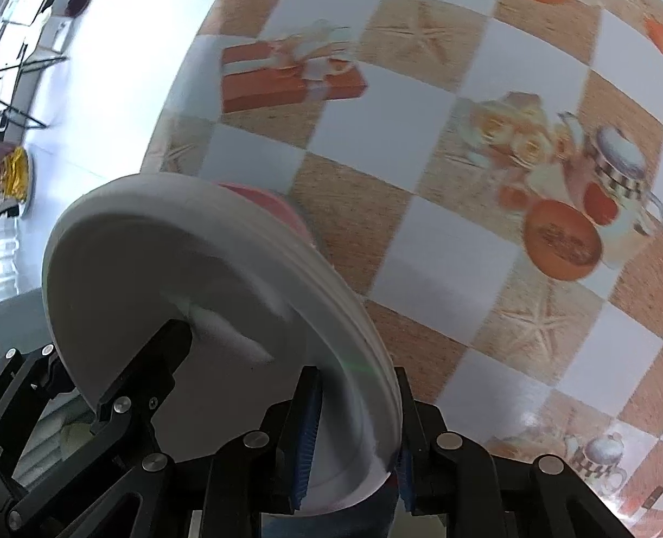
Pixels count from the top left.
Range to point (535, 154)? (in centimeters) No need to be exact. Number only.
14
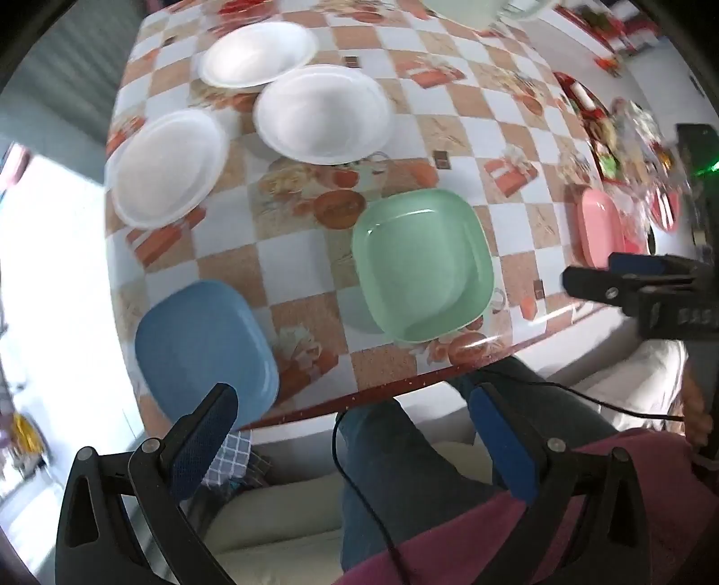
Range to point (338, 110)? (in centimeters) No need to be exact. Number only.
26
